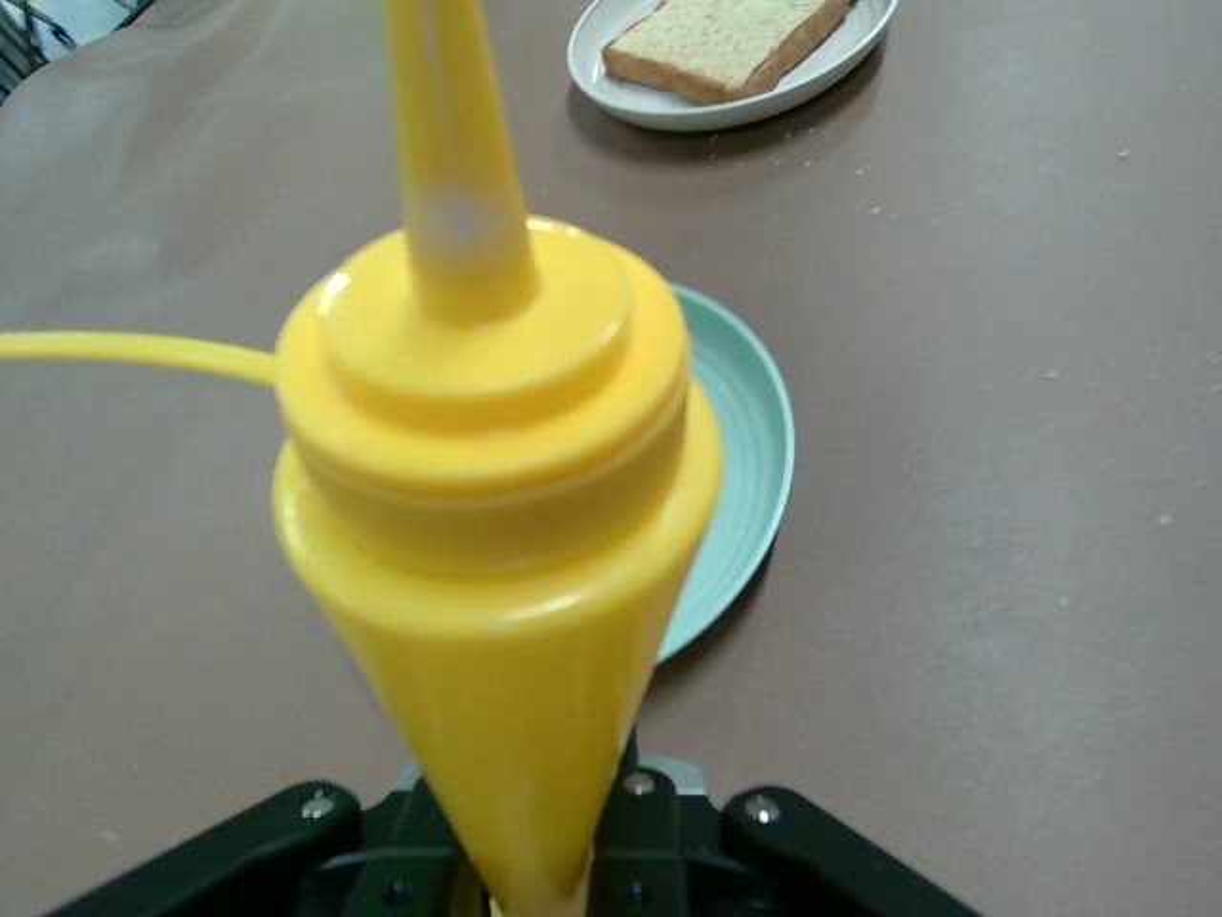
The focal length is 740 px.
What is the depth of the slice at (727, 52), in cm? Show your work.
Real size ≈ 12.6 cm
Endpoints: (604, 52), (810, 52)
Size in pixels = 810 - 604 = 206 px
Distance = focal length × real size / size in pixels = 740 × 12.6 / 206 = 45.3 cm
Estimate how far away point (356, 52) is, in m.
0.595
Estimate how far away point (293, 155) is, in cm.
53.3
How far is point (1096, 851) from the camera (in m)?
0.210
